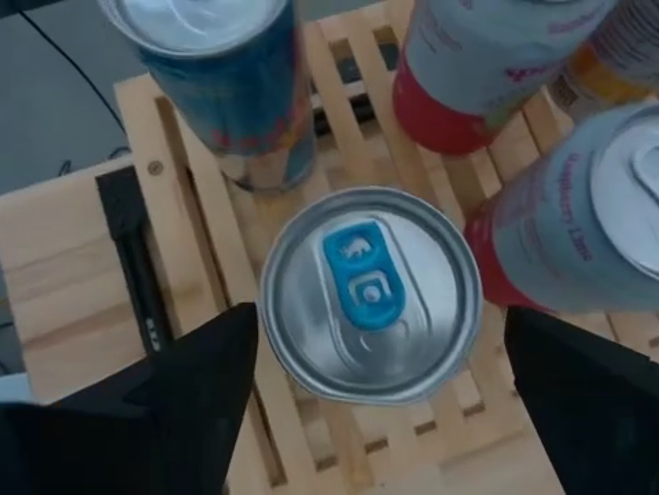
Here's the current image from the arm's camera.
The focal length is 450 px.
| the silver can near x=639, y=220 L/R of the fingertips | Right. |
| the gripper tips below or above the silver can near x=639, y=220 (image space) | Below. |
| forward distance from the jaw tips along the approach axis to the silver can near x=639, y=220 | 1.0 in. |
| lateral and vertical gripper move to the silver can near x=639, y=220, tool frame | Right 2.8 in / up 0.8 in. |
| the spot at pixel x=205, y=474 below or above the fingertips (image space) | Below. |
